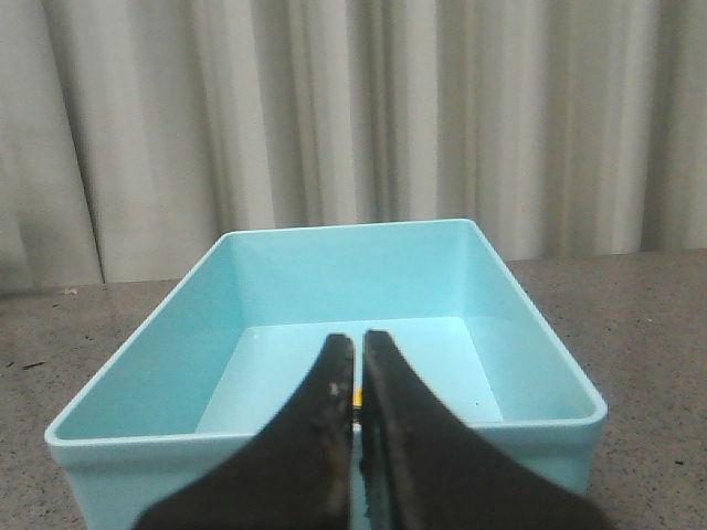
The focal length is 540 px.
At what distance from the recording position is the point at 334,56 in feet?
2.09

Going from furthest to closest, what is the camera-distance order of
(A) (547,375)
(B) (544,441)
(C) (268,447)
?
(A) (547,375) → (B) (544,441) → (C) (268,447)

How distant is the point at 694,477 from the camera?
0.33 metres

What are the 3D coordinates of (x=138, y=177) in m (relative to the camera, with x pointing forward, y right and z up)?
(0.663, -0.261, 0.080)

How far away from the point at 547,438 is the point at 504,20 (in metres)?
0.54

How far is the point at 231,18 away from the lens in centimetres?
62.1

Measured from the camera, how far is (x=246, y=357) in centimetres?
48.9

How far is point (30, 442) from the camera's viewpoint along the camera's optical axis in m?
0.40

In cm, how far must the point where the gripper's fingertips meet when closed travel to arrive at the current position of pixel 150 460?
15.7

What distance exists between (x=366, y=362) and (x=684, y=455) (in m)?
0.35

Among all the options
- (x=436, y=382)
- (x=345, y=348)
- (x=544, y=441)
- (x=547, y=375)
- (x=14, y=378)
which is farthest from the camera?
(x=14, y=378)

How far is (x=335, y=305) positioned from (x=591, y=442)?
33.6cm

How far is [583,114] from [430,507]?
694 millimetres

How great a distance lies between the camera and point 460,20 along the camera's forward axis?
64.2cm

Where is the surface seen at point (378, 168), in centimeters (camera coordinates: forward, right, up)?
(69.0, 3.0, 9.5)

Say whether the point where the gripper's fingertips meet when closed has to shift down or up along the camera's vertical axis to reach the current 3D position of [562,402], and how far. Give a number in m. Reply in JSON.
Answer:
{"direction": "down", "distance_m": 0.045}

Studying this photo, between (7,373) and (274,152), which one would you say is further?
(274,152)

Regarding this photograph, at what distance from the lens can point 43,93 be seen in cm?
62.8

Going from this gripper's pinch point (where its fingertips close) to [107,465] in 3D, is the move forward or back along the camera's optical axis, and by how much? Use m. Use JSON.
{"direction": "forward", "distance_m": 0.118}

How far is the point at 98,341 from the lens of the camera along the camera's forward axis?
0.55 m

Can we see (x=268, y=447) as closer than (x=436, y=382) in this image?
Yes

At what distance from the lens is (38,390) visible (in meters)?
0.47

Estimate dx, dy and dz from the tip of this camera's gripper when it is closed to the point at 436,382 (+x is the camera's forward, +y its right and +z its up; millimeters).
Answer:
(318, 66, -78)

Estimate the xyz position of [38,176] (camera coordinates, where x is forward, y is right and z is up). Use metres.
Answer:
(0.656, -0.377, 0.080)

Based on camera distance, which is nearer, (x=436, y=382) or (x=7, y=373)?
(x=436, y=382)

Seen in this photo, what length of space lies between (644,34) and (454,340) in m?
0.43

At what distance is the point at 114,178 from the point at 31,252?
14.4 cm
